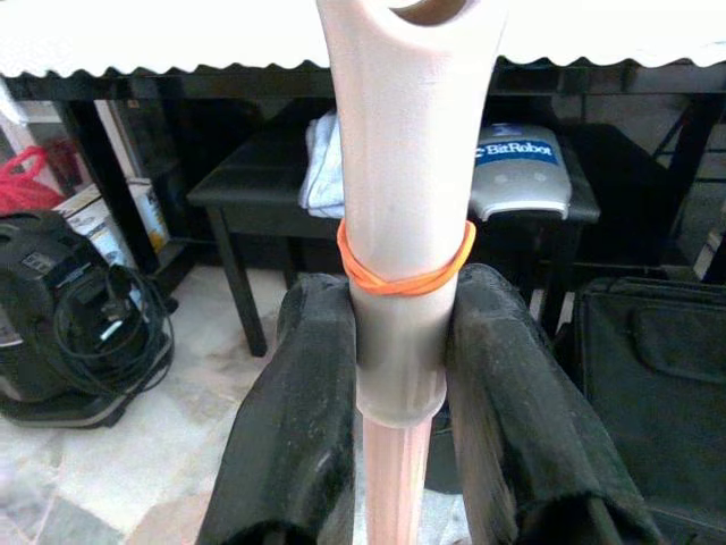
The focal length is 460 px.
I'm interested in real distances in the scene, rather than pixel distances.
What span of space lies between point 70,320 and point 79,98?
395mm

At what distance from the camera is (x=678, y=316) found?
81.1 cm

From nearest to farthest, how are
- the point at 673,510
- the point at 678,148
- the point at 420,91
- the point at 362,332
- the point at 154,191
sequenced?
1. the point at 420,91
2. the point at 362,332
3. the point at 673,510
4. the point at 678,148
5. the point at 154,191

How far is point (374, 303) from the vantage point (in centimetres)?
8.1

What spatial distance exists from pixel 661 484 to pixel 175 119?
1.176m

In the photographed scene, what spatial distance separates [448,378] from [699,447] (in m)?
0.683

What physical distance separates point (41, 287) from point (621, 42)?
0.969 metres

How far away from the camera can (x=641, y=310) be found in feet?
2.726

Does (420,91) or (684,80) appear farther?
(684,80)

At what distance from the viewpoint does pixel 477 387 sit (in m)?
0.067

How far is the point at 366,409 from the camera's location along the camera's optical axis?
10.6cm

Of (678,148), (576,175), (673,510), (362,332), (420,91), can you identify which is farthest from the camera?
(678,148)

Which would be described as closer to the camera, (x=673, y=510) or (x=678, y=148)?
(x=673, y=510)

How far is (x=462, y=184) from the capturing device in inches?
2.76

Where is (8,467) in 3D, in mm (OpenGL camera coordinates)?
(-694, -384, -887)

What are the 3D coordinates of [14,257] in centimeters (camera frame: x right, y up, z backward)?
(-61.3, 2.1, -79.5)

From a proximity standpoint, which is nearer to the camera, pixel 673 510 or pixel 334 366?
pixel 334 366

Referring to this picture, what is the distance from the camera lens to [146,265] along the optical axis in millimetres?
1170

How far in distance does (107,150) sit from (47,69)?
0.223 metres

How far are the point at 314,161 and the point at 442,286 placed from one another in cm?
68.8

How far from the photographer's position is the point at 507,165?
0.703 metres

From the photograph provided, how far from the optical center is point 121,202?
41.53 inches

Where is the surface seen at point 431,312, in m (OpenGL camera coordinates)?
(0.012, -0.008, -0.082)
